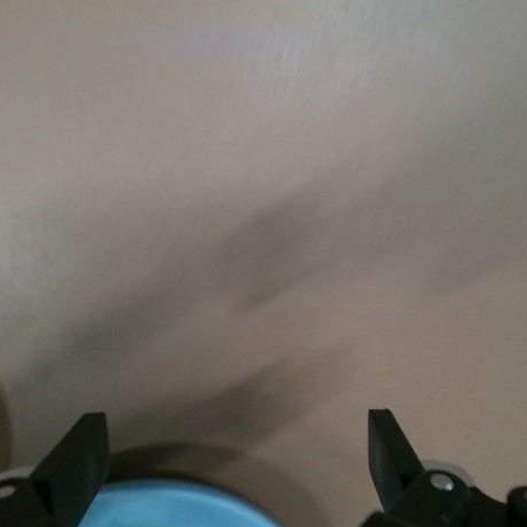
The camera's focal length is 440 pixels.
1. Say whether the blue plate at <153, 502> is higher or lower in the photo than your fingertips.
lower
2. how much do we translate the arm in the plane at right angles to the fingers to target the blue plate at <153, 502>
5.2 cm left and 8.4 cm down
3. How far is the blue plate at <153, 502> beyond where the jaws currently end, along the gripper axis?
~6.8 cm
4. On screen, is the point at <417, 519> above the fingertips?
no
